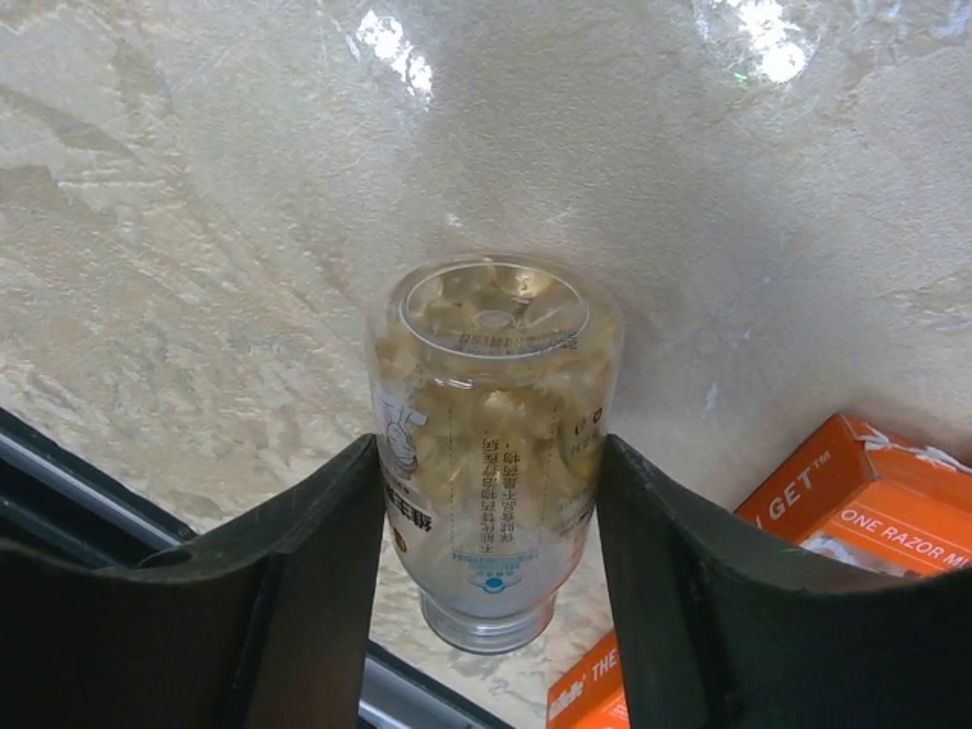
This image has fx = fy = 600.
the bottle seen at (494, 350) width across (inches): 1.8
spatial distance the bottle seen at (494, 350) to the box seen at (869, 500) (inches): 3.8
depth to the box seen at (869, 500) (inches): 5.3
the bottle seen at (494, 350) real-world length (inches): 3.8
